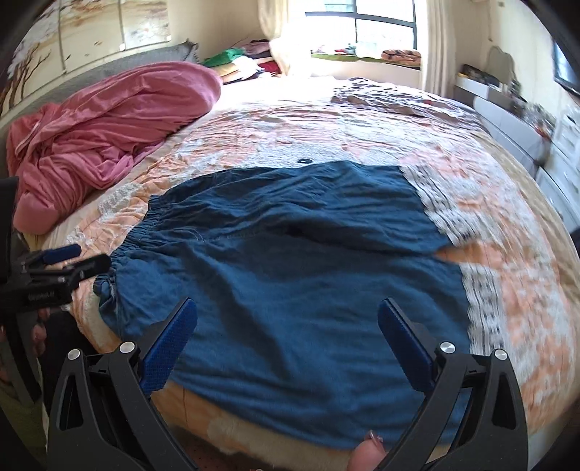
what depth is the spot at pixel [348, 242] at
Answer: 235 millimetres
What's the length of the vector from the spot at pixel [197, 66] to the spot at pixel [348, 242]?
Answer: 928 millimetres
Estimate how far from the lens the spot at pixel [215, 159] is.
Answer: 461 millimetres
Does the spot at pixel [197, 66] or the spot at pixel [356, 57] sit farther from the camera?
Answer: the spot at pixel [356, 57]
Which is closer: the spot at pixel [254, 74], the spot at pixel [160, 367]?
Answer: the spot at pixel [160, 367]
